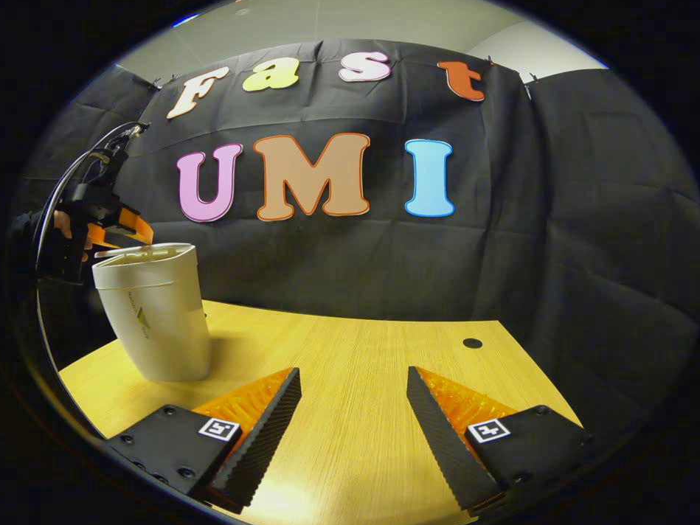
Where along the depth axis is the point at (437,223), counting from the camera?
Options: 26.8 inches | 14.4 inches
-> 26.8 inches
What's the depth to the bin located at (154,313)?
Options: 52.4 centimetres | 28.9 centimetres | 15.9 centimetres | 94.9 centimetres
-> 28.9 centimetres
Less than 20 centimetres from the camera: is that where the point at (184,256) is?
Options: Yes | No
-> No
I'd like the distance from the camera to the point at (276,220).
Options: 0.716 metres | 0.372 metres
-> 0.716 metres
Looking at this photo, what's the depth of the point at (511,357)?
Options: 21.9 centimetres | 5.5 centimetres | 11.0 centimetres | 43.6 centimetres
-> 43.6 centimetres
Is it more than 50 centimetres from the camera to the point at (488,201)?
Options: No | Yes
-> Yes
